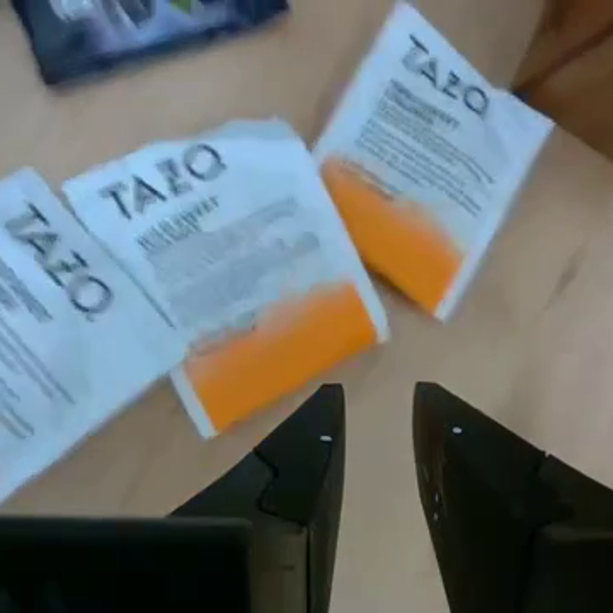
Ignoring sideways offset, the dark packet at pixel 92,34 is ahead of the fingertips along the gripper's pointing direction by 74 mm.
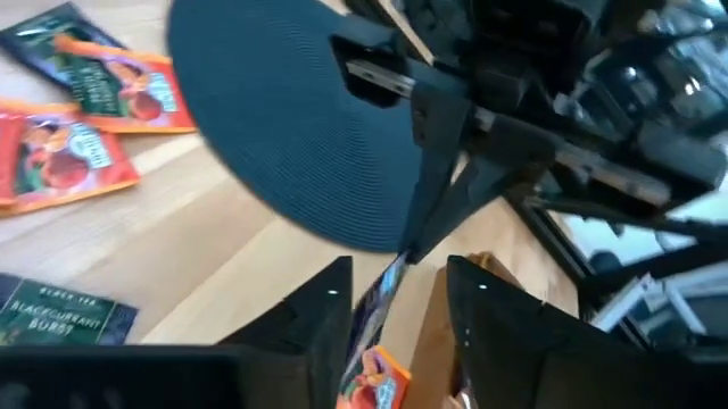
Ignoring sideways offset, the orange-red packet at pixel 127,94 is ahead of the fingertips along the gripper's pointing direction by 169 mm.
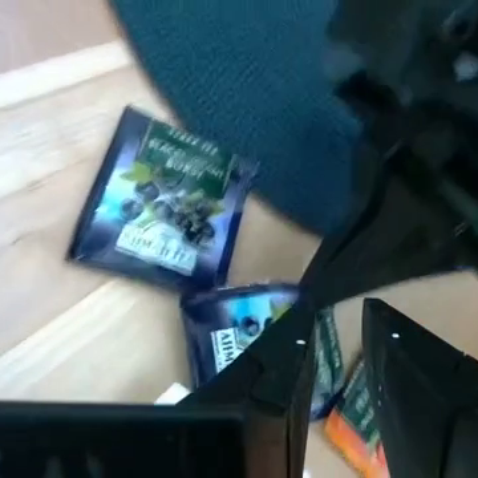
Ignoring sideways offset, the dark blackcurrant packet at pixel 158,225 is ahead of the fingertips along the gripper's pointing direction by 78 mm.
